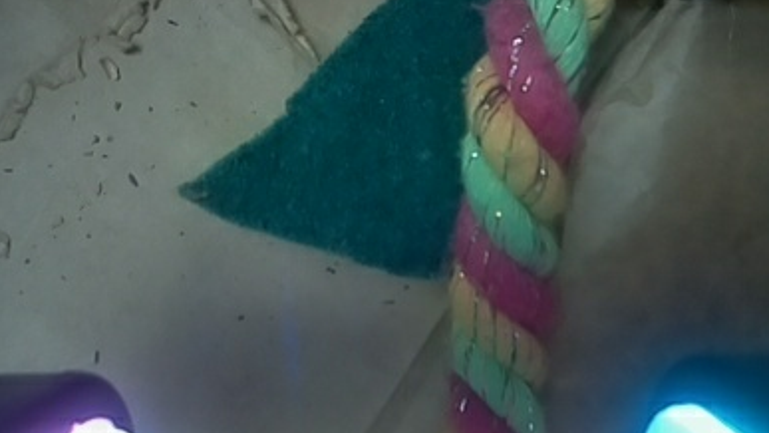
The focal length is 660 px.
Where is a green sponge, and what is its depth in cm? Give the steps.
Position in the image: (360, 153)
Opposite edges: (308, 246), (384, 5)
Span in the image = √((384 - 308)² + (246 - 5)²) = 253 px
Physical span ≈ 4.1 cm
Depth = focal length · physical span / span in the image = 660 · 4.1 / 253 = 10.7 cm
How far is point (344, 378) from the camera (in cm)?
13.2
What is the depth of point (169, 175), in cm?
12.7
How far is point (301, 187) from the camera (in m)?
0.104
